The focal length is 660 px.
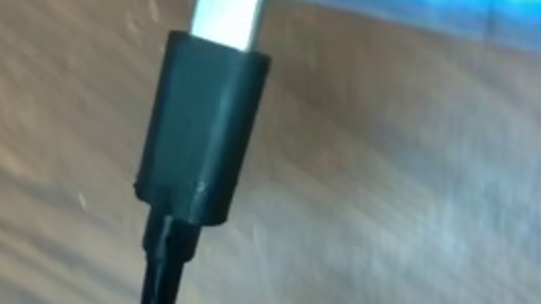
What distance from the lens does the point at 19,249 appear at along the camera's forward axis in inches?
9.83

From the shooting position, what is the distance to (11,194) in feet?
0.83

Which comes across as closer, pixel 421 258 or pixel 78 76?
pixel 421 258

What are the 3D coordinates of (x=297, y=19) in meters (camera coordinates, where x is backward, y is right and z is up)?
(-0.259, 0.008, 0.049)

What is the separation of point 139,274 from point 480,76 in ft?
0.46

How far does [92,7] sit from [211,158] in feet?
0.69

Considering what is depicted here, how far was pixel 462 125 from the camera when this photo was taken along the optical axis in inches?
9.75

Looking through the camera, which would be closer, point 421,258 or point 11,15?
point 421,258

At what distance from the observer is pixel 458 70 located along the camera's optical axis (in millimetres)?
251

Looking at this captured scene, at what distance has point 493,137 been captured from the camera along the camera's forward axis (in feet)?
0.81

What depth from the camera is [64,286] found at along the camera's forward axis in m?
0.25

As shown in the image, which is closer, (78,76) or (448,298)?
(448,298)

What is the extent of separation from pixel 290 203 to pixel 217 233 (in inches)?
1.14

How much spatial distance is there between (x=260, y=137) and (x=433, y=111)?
0.06 metres

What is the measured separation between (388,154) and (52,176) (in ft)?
0.42

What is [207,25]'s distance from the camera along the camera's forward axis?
0.252 feet

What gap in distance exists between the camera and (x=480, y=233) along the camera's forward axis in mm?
240

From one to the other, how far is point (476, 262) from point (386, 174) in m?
0.04

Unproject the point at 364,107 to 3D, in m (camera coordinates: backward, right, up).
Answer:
(-0.251, 0.032, 0.015)

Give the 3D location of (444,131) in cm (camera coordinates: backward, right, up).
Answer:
(-24.8, 5.9, 0.6)

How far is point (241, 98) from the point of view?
0.248 feet
